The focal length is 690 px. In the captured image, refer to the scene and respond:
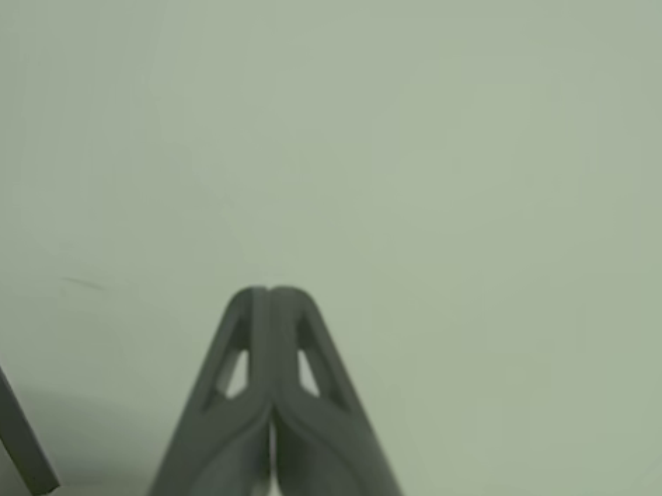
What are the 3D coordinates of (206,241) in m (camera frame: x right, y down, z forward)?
(-0.115, -0.005, 0.635)

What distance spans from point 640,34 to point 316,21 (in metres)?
0.232

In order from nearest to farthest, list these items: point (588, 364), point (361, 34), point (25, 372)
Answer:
point (361, 34) → point (588, 364) → point (25, 372)

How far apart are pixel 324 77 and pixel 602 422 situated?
45.1cm

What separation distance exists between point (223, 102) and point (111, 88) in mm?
94

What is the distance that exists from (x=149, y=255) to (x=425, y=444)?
36.3cm

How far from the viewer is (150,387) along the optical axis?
75.1cm

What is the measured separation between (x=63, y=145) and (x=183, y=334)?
229 mm

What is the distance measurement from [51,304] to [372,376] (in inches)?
13.22

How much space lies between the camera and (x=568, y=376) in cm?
68.8

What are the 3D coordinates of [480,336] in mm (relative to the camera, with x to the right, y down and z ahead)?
(141, 85, 673)

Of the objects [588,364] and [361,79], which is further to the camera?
[588,364]

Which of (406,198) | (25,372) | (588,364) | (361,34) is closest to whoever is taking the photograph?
(361,34)

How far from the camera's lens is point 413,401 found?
732 millimetres

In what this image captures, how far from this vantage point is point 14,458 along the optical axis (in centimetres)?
83.7

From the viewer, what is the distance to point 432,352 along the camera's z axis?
691 mm

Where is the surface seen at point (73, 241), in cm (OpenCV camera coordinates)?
(-24.6, -0.5, 64.5)

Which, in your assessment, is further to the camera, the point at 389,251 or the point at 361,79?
the point at 389,251

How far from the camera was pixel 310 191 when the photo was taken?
597mm

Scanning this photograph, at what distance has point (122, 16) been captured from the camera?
0.517m

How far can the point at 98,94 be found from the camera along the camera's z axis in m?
0.555

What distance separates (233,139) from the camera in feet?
1.877

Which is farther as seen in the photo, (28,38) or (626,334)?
(626,334)
